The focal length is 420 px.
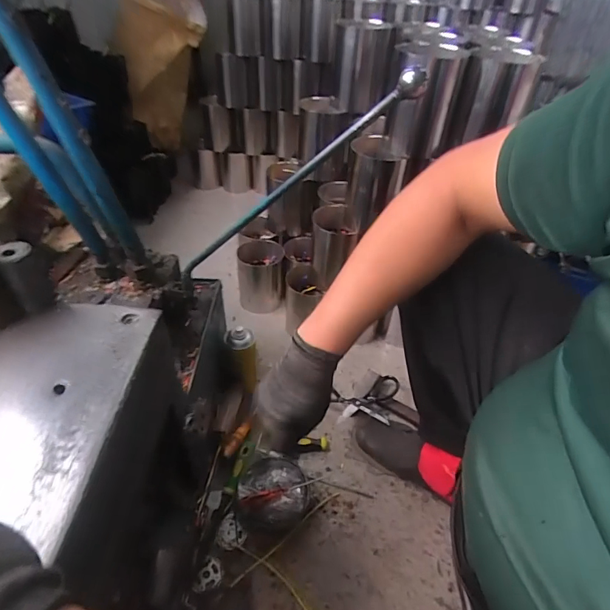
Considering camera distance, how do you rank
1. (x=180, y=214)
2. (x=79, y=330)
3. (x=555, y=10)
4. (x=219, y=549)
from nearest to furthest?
(x=79, y=330)
(x=555, y=10)
(x=219, y=549)
(x=180, y=214)

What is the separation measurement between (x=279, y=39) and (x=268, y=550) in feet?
4.272

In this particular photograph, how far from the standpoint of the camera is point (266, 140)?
58.30 inches

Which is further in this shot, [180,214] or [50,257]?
[180,214]

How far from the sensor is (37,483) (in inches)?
12.99

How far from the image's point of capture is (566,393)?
0.291 metres

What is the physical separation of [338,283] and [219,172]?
1278 mm

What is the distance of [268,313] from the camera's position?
1189mm

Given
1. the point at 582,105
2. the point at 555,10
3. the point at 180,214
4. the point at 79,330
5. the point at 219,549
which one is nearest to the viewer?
the point at 582,105

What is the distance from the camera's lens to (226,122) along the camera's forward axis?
1.411 m

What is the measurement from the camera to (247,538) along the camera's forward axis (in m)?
0.704

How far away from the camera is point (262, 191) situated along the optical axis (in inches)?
66.16

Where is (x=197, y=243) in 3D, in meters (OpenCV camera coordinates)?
(-0.400, -0.229, 1.544)

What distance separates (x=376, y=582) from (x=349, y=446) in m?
0.238

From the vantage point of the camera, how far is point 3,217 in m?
0.605

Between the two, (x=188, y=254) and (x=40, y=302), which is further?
(x=188, y=254)

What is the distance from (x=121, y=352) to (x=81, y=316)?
0.080 m

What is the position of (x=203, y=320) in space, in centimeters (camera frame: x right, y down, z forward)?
(-17.7, 2.7, 73.1)

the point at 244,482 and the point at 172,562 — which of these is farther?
the point at 244,482

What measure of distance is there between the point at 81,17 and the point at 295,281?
1.105 m

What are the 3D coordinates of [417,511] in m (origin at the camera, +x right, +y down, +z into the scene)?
(0.203, 0.374, 0.756)

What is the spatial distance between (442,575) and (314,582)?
0.210m

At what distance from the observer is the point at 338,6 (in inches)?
48.05
